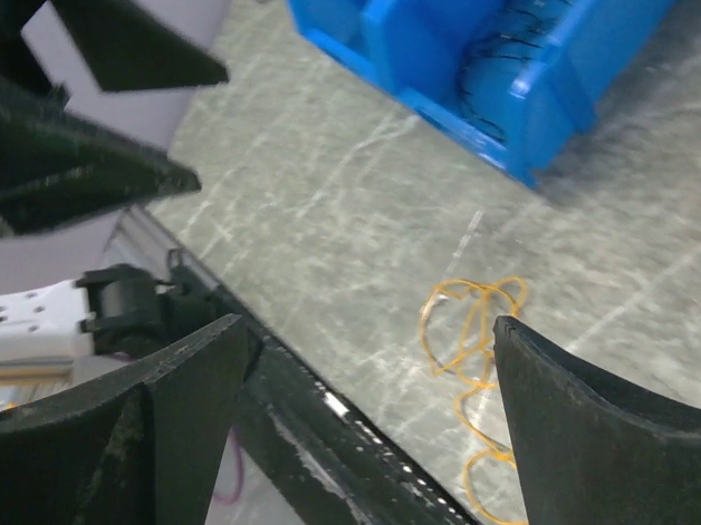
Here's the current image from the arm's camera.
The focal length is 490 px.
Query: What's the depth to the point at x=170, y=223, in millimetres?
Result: The point at x=170, y=223 sits 703 mm from the camera.
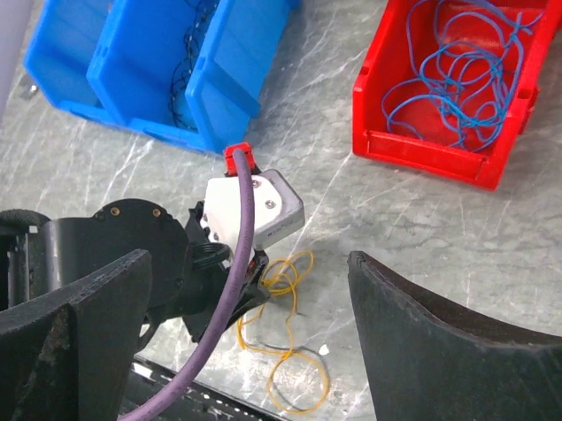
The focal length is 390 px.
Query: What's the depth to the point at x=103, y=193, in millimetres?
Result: The point at x=103, y=193 sits 529 mm from the camera.
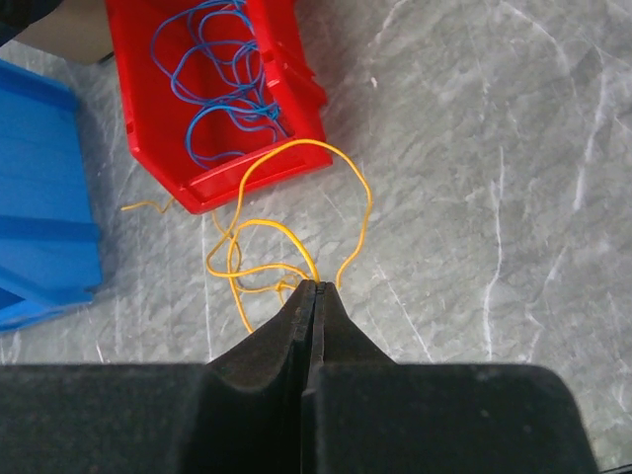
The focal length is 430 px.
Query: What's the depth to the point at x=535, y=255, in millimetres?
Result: The point at x=535, y=255 sits 253 mm from the camera.
